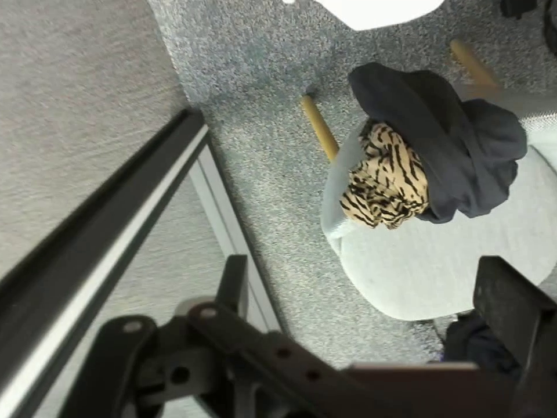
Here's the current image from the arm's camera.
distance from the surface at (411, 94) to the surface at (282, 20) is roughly 30.1 inches
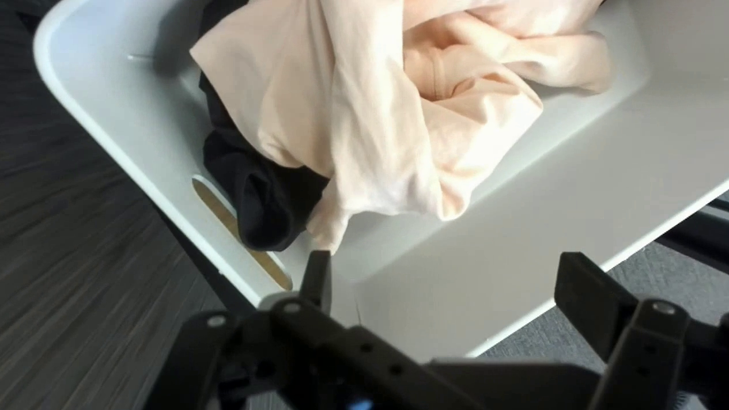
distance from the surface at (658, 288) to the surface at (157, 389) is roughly 62.5 inches
